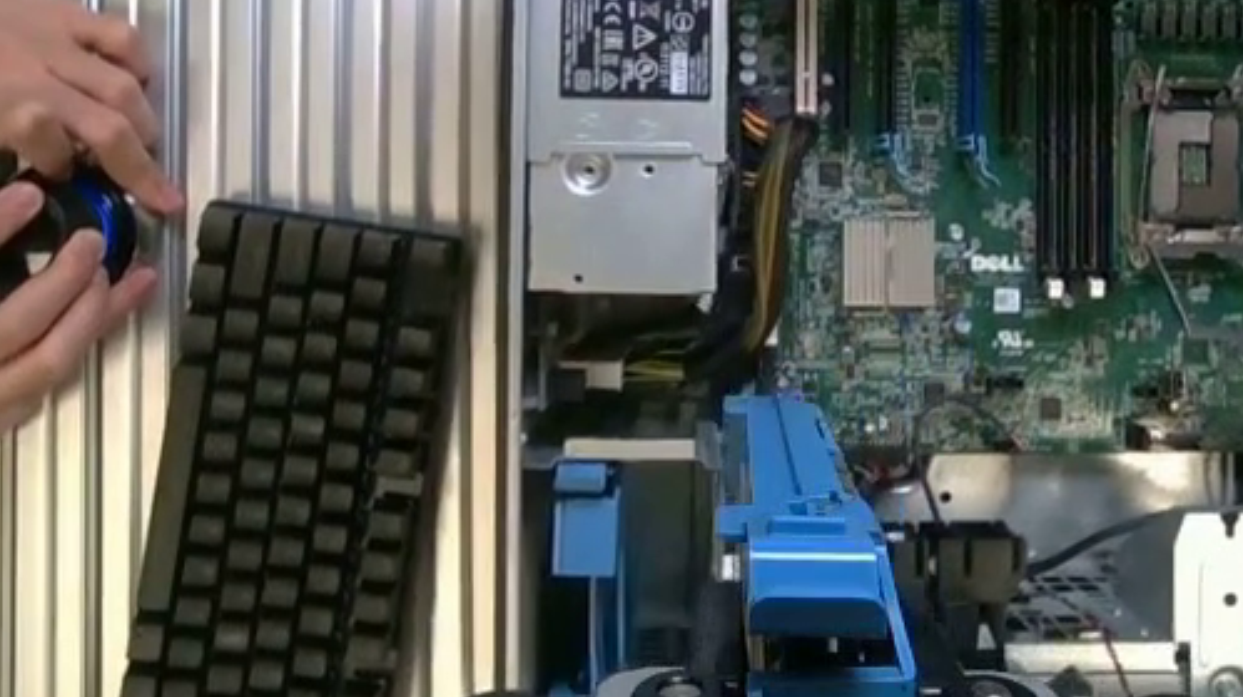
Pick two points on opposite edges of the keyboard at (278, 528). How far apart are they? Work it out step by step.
Real size: about 12.3 cm
Edges: (153, 508), (413, 550)
Size in pixels = sqrt((413 - 153)^2 + (550 - 508)^2) = 263 px
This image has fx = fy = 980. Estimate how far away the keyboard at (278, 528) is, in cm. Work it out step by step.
Distance = focal length * real size / size in pixels = 980 * 12.3 / 263 = 45.8 cm
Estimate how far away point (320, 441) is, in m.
0.453
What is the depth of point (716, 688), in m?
0.101
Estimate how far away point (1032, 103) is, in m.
0.484
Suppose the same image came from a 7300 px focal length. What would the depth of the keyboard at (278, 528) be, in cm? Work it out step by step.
Distance = focal length * real size / size in pixels = 7300 * 12.3 / 263 = 341.4 cm
